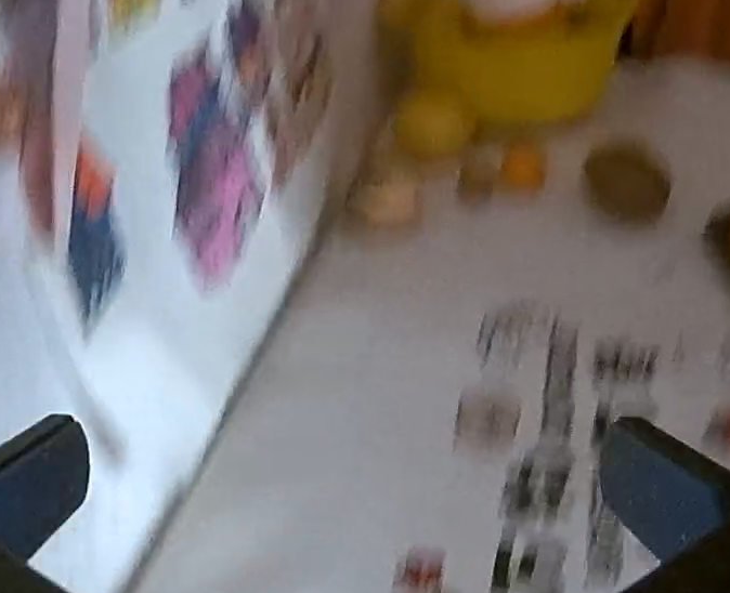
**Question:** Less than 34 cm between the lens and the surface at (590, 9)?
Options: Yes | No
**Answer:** No

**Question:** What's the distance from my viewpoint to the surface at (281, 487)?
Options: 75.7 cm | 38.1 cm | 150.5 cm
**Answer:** 38.1 cm

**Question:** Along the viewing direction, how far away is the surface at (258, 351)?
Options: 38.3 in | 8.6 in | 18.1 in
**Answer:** 18.1 in

